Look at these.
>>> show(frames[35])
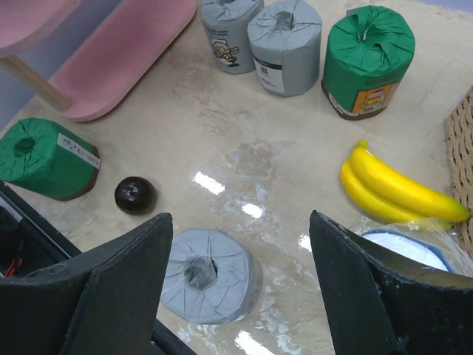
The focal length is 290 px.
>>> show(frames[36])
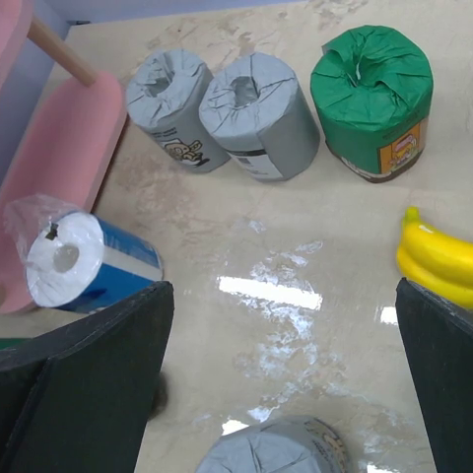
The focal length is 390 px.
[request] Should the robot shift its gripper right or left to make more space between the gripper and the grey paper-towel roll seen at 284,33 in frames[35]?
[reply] left
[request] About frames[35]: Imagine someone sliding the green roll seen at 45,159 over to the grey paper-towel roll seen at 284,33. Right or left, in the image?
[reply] right
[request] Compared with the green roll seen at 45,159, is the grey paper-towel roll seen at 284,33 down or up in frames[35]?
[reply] up
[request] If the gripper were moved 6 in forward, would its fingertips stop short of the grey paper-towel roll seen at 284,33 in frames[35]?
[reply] Yes.
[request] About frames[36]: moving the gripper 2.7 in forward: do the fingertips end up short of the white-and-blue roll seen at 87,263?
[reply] Yes.
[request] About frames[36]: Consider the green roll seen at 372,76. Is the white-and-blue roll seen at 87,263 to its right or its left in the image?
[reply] left
